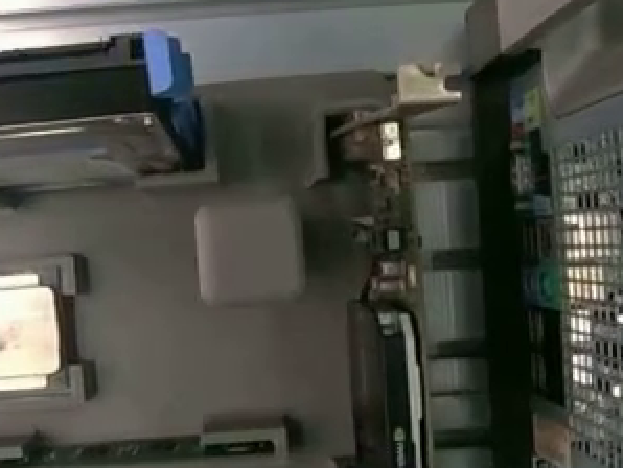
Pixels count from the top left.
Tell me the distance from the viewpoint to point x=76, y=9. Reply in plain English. Looks like 36.4 centimeters.
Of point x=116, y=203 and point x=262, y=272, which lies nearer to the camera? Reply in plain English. The nearer one is point x=262, y=272.
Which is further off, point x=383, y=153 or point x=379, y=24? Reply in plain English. Point x=379, y=24, it's more distant.
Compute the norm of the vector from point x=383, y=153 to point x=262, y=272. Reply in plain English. Around 8.6 centimeters.
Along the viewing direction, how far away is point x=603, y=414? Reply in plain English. That's 28.9 centimeters.
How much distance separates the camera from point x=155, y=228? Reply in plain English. About 35.7 centimeters.
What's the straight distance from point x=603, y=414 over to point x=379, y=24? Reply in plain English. I get 18.8 centimeters.
